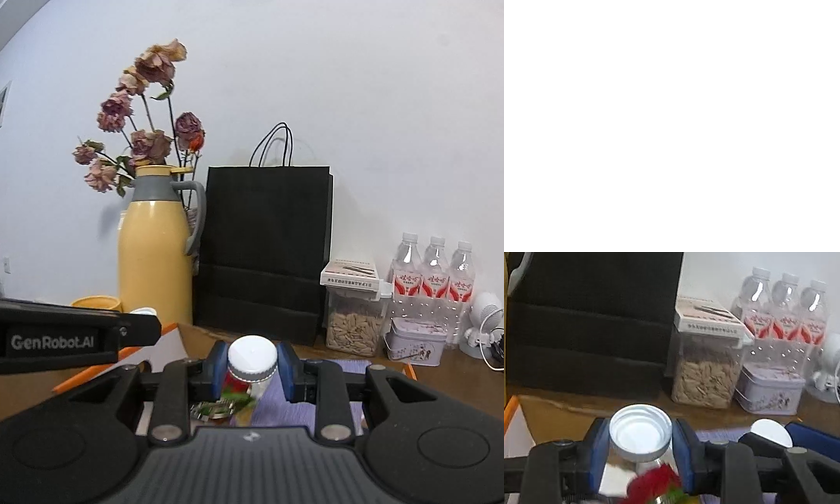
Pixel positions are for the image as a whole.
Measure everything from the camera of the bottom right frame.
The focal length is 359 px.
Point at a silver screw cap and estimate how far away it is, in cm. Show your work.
Position in the image: (641, 434)
Edges: (635, 404), (648, 462)
Span in the image = sqrt((648 - 635)^2 + (462 - 404)^2) = 59 px
True span: about 2.6 cm
Depth = focal length * true span / span in the image = 359 * 2.6 / 59 = 15.8 cm
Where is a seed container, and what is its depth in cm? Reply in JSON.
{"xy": [707, 364], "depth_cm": 53.9}
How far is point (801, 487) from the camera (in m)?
0.074
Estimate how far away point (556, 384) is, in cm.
54.3
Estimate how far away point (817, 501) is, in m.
0.065
